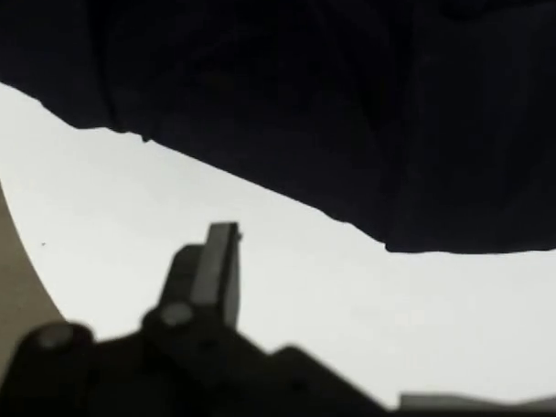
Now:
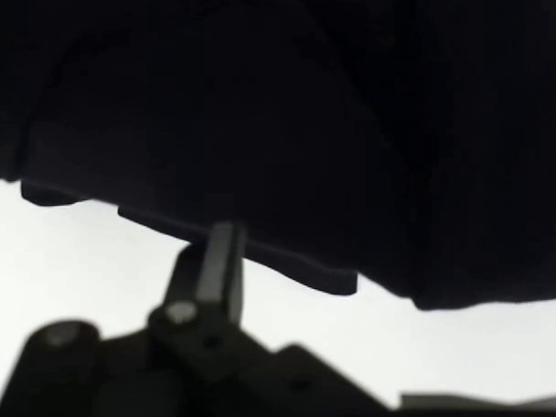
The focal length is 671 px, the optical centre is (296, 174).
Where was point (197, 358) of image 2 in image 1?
on the gripper
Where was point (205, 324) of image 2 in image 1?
on the gripper
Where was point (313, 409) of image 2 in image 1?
on the gripper
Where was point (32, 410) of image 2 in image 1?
on the gripper
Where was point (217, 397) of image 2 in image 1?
on the gripper
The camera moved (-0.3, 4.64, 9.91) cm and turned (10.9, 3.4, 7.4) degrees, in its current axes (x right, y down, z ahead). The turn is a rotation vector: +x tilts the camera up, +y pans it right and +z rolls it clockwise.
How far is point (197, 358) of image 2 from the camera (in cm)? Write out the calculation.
Match in image 1: it moves with the camera, so can't triangulate
Depth ≈ 10.6 cm
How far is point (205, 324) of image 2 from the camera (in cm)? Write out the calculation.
Match in image 1: it moves with the camera, so can't triangulate
Depth ≈ 11.5 cm
